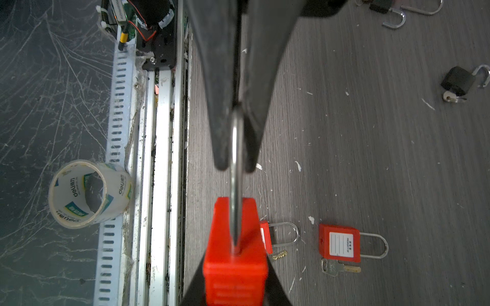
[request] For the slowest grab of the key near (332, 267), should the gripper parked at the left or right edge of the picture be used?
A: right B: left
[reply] B
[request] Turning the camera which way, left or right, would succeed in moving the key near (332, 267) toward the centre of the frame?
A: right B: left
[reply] A
